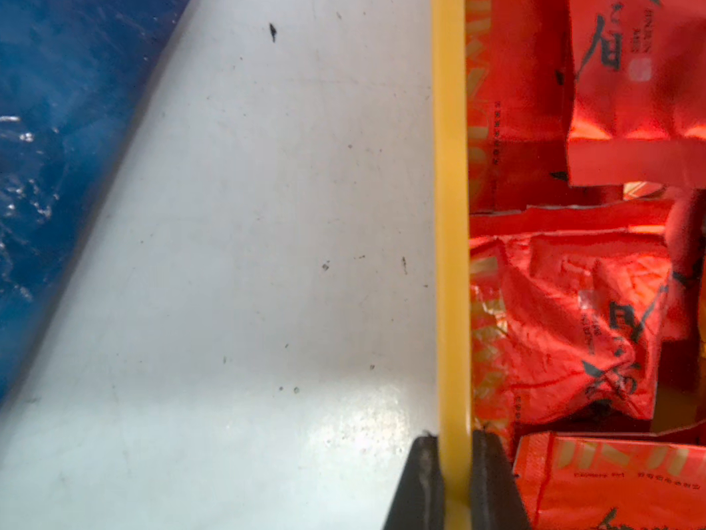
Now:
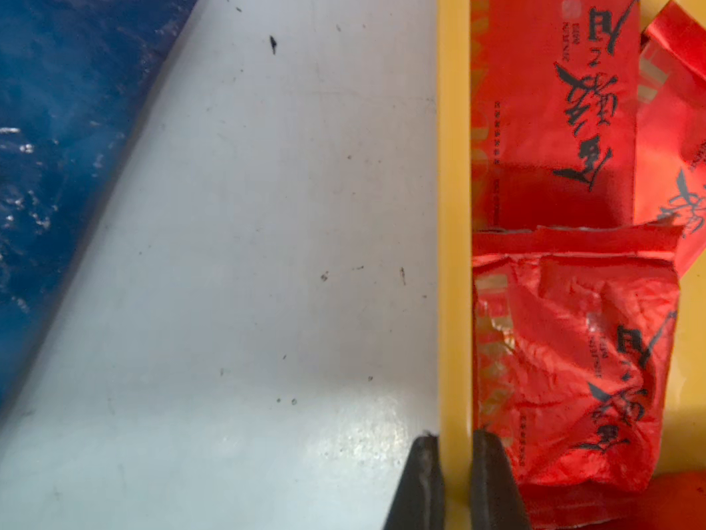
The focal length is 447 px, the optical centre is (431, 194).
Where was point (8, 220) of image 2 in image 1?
[10, 208]
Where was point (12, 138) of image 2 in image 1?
[12, 126]
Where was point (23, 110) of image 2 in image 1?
[23, 98]
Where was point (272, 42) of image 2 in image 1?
[271, 29]
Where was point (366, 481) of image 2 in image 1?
[369, 468]
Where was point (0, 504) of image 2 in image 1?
[7, 489]
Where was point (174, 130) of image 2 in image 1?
[174, 119]
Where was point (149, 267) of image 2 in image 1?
[151, 256]
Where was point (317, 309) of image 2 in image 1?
[318, 298]
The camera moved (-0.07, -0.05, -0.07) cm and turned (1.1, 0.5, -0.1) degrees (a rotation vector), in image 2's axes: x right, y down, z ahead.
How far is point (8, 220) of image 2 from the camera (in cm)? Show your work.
Match in image 1: (10, 208)
Lens distortion: small
Corrected for the turn = (10, 208) rotated by (-1.1, -0.5, 0.1) degrees = (2, 216)
Parallax in x = 2 - 8 = -6 px, too small to triangulate
Estimated depth ≈ 10.8 cm
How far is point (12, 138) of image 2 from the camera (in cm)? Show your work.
Match in image 1: (12, 126)
Lens distortion: small
Corrected for the turn = (12, 126) rotated by (-1.1, -0.5, 0.1) degrees = (6, 133)
Parallax in x = 6 - 12 = -6 px, too small to triangulate
Estimated depth ≈ 10.8 cm
